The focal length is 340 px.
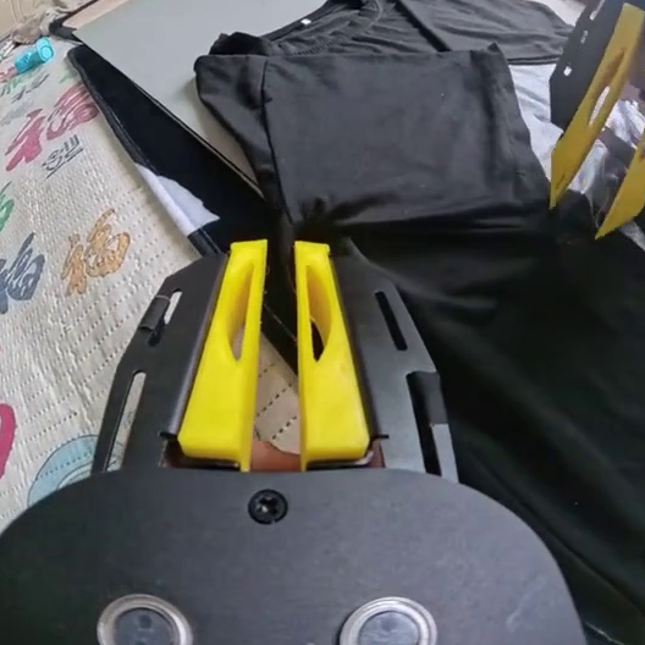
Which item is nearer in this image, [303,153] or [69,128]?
[303,153]

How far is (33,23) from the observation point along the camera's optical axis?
3.062 feet

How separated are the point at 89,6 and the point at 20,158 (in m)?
1.59

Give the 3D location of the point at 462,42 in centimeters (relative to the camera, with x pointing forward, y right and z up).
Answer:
(35.7, 21.4, 37.2)

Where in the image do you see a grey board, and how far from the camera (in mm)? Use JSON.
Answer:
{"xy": [175, 31], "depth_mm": 548}

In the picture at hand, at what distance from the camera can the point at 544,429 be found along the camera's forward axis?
0.20m

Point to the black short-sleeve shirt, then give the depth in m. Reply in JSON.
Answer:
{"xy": [395, 128], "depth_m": 0.297}

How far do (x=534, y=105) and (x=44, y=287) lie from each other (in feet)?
2.01

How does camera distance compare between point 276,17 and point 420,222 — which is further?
point 276,17

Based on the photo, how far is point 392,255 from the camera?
26.1 cm

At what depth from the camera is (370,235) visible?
26.2 centimetres

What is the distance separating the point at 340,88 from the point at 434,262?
0.24 meters

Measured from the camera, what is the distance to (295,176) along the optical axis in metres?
0.27

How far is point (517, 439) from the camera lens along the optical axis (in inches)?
7.91

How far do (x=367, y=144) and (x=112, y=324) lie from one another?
0.29m

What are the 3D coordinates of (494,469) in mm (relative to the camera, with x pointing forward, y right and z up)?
(198, 107, -95)

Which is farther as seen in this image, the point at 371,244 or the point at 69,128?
the point at 69,128

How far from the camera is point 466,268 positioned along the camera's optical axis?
25.0cm

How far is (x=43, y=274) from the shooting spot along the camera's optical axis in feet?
1.04
